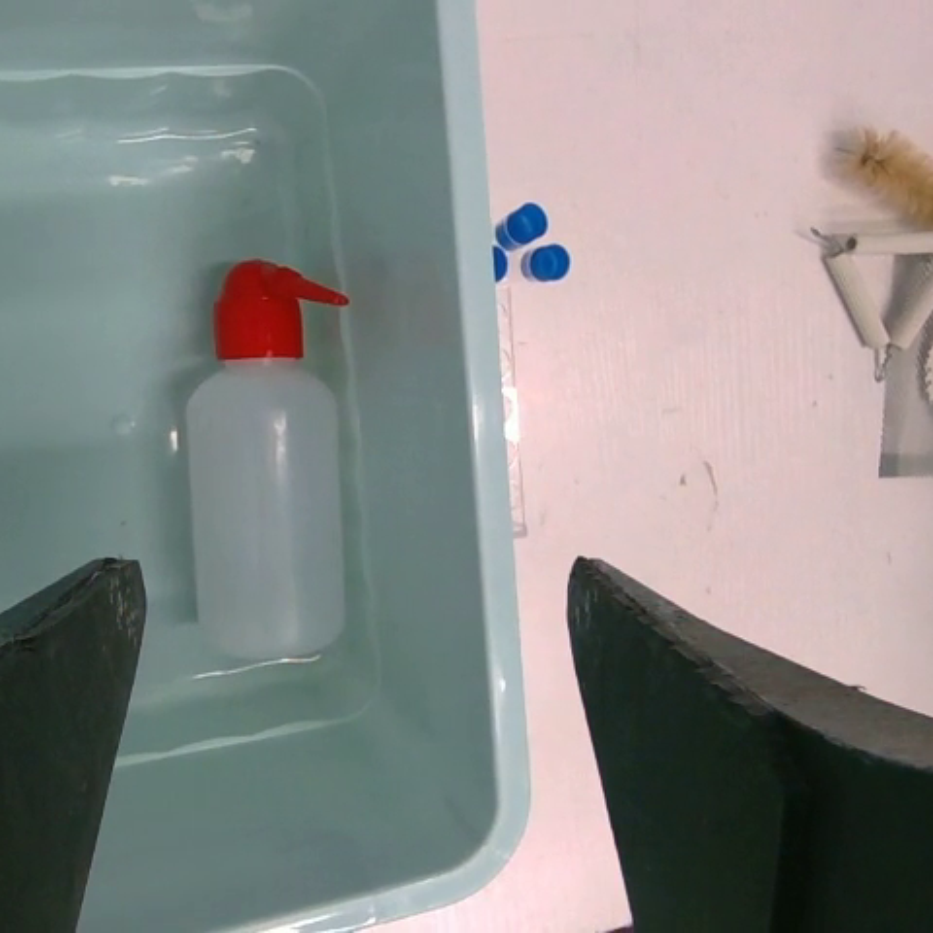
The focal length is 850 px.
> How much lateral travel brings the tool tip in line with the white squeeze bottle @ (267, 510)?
Something like 35mm to the left.
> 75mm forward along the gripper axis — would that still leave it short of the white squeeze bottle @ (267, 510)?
yes
